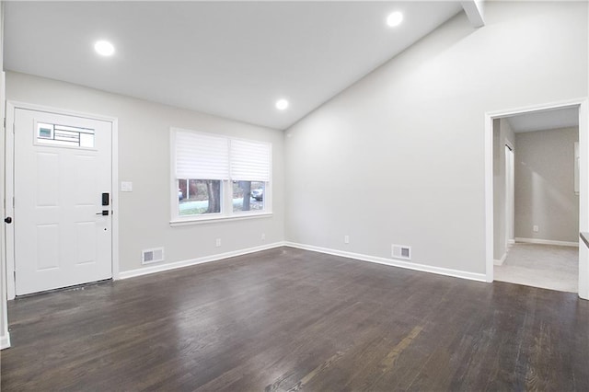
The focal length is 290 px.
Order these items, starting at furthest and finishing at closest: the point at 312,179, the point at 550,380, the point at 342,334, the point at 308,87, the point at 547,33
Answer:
the point at 312,179 → the point at 308,87 → the point at 547,33 → the point at 342,334 → the point at 550,380

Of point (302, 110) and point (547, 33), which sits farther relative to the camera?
point (302, 110)

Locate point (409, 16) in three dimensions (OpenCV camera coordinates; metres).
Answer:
(1.48, -2.32, 3.70)

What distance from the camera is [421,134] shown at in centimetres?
427

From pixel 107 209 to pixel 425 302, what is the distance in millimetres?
4137

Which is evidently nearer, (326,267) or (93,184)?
(93,184)

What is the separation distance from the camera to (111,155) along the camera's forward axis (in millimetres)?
3908

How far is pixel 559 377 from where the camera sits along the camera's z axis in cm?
185

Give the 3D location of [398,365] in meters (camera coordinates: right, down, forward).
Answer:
(0.72, 1.17, 1.98)

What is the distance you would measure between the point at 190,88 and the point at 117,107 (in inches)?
40.2

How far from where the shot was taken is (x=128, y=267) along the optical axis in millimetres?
4035

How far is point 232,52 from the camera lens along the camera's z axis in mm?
3611

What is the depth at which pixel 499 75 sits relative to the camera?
360 cm

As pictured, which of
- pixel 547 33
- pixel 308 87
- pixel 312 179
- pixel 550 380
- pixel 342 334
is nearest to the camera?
pixel 550 380

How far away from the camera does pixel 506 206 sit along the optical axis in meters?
5.47

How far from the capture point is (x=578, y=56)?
10.3 feet

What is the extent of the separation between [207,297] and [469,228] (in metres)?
3.47

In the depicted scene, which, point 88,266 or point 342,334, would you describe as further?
point 88,266

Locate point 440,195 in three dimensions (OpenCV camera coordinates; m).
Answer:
(2.09, -0.01, 4.10)

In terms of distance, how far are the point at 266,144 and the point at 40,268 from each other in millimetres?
4041

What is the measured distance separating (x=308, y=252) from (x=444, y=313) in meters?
2.99

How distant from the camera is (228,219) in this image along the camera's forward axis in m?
5.26

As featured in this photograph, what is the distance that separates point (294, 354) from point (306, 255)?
3198mm
